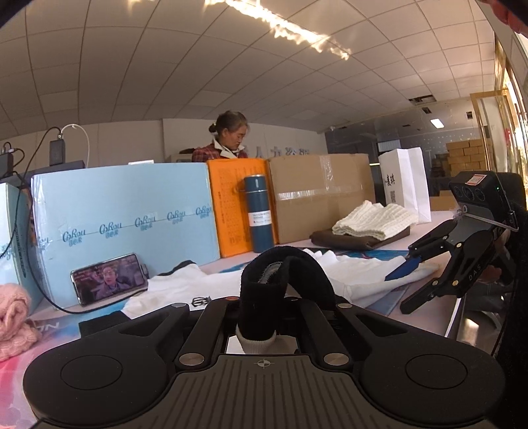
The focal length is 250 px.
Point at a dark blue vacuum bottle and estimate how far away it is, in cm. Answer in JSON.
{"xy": [257, 200], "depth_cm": 68.3}
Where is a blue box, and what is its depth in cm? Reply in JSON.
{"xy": [152, 212], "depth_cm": 53.0}
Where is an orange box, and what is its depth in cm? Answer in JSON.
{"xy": [226, 173], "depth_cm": 70.0}
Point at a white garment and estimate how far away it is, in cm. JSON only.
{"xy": [184, 285], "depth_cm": 42.7}
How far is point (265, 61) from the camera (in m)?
2.591
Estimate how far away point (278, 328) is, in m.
0.098
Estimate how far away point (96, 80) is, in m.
2.013
